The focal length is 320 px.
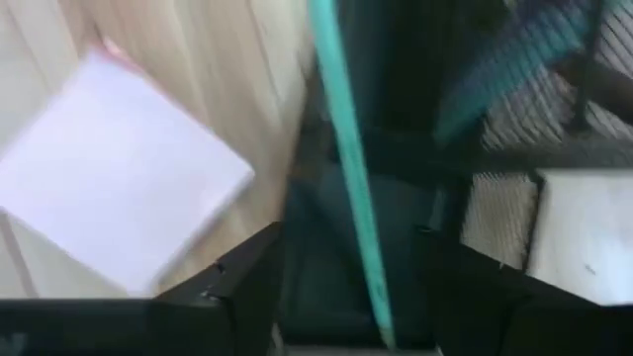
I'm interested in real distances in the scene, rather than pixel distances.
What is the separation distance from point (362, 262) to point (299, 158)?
60 mm

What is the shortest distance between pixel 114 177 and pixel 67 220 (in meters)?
0.03

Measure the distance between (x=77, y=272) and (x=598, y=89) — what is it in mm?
213

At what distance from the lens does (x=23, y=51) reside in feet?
0.42

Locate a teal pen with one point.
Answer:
(348, 168)

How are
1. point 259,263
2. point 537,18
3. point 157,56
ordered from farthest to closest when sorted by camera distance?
point 157,56, point 537,18, point 259,263

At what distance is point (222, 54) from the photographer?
0.15 metres

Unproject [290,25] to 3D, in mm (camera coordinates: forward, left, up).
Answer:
(155, 13, 76)

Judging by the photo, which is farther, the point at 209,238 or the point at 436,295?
the point at 209,238

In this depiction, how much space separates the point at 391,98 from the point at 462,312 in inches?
4.23

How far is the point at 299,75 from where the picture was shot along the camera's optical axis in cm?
15.7

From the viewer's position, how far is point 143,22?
0.454ft

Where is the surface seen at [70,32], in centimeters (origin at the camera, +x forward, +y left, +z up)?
(13.1, 10.2, 6.2)

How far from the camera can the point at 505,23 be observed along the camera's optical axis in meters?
0.12

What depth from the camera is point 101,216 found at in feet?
0.43

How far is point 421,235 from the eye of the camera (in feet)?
0.32

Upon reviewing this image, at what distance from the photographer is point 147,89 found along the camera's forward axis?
0.12 meters

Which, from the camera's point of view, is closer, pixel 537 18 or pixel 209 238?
pixel 537 18
